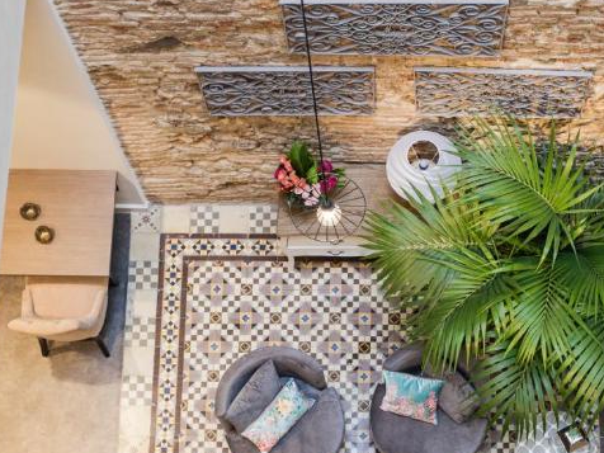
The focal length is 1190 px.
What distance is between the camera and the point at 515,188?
575 centimetres

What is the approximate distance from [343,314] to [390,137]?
4.02ft

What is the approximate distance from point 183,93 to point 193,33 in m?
0.61

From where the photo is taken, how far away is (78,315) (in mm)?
7060

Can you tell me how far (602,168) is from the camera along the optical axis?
6.90 m

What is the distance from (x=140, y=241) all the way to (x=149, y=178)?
503 millimetres

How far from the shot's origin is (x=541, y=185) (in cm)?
575

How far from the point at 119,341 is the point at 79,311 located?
1.60 ft

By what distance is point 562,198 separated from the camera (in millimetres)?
5671

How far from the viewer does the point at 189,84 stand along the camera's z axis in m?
6.22

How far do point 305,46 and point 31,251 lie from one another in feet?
7.43

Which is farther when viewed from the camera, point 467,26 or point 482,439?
point 482,439

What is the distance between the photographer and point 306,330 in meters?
7.35

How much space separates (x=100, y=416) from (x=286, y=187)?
192cm

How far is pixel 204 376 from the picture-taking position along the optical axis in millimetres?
7336

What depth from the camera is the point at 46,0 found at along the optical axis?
5.48m

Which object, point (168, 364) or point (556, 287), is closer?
point (556, 287)

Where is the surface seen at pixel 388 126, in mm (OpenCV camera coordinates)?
(486, -559, 6649)

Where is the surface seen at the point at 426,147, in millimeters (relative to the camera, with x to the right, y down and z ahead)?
(701, -441, 6657)

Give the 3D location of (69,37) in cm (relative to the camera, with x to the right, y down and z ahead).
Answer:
(-109, -89, 580)

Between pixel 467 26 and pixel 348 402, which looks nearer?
pixel 467 26
